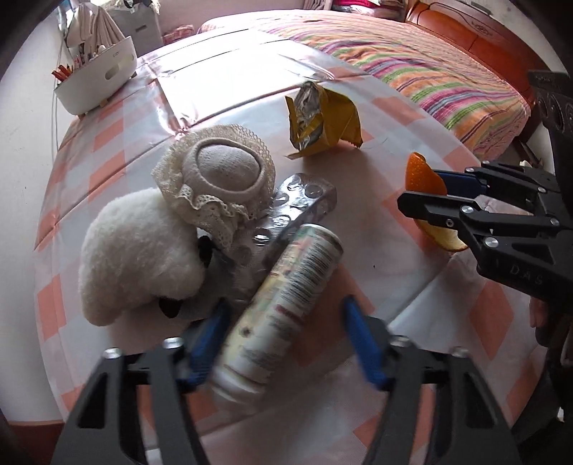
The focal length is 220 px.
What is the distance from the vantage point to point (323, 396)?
101mm

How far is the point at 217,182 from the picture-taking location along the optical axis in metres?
0.106

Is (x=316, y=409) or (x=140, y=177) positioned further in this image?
(x=140, y=177)

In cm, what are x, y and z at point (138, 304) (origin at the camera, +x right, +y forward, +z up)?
(-8.4, 10.1, -3.5)

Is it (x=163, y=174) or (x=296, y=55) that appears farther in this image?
(x=296, y=55)

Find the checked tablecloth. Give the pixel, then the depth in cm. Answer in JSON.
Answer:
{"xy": [233, 82], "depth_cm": 23.6}

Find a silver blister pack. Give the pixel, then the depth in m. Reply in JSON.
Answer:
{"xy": [301, 200], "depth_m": 0.132}

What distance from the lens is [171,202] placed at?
9.9cm

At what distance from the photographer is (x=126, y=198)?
10.1 cm

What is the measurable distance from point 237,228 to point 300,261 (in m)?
0.037

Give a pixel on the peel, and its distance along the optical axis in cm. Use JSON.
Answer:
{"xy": [417, 172], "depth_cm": 11.5}

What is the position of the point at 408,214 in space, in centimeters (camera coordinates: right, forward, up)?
(8.0, 12.7, 1.9)

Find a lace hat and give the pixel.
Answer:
(218, 175)

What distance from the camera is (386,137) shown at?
0.185 m

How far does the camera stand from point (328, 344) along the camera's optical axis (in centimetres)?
11.4

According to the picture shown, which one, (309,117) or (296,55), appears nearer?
(309,117)

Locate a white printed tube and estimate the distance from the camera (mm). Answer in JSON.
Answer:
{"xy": [287, 293], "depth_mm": 97}

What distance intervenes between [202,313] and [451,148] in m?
0.292

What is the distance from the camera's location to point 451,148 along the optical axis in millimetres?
185

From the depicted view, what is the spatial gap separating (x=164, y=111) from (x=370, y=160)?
254 mm

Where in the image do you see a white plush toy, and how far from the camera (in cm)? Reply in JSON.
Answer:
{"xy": [143, 250], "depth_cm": 9.0}

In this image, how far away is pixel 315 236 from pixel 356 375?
0.275 feet

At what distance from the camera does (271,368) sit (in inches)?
3.55
